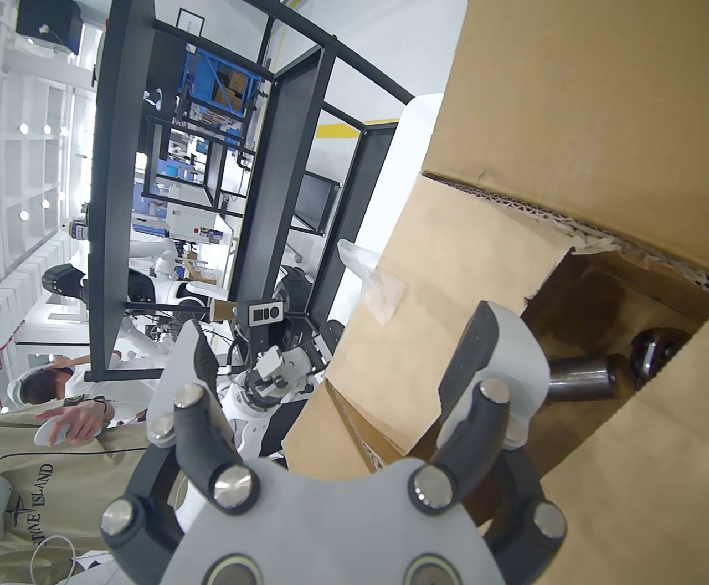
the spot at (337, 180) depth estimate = 170.9 centimeters.
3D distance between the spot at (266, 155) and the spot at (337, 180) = 99.7 centimeters.
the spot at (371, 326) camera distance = 23.8 centimeters.
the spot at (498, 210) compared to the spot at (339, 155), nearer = The spot at (498, 210).
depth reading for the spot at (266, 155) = 78.4 centimeters.
